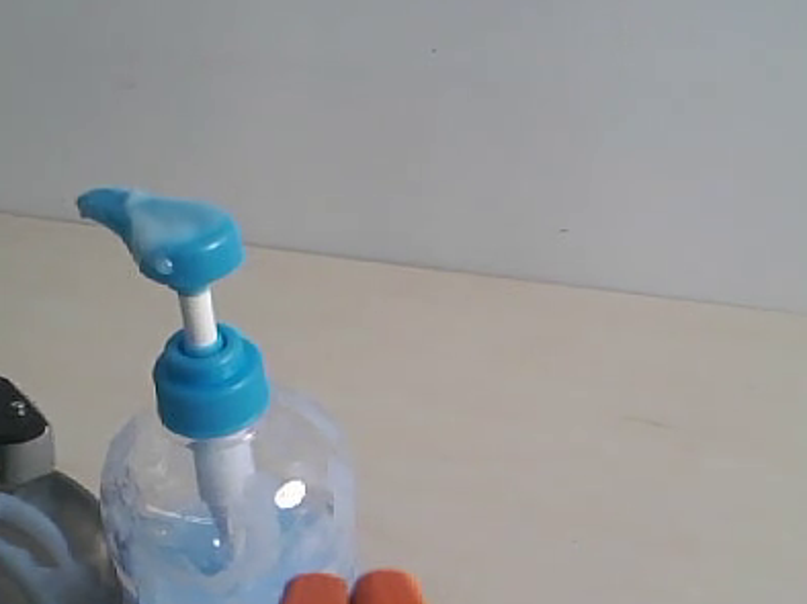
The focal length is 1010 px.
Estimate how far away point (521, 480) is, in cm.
56.5
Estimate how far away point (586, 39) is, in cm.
60.4
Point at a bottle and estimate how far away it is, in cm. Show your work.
Pixel: (222, 555)
Edges: (102, 478), (323, 414)
Size in the image = √((323 − 102)² + (478 − 414)²) = 230 px
Actual size ≈ 7.8 cm
Depth = focal length × actual size / size in the image = 1010 × 7.8 / 230 = 34.3 cm
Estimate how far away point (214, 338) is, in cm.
30.5
